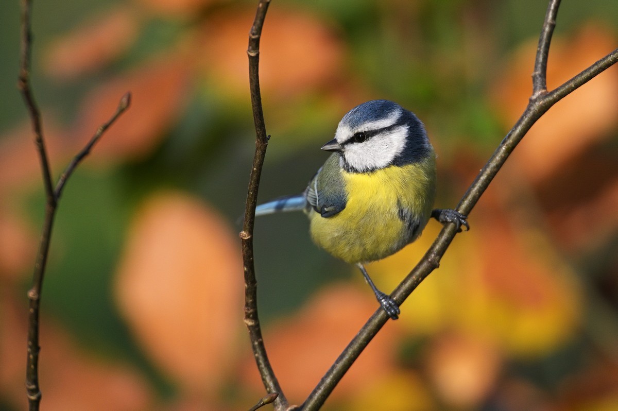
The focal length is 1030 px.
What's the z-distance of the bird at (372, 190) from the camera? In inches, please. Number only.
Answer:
16.3
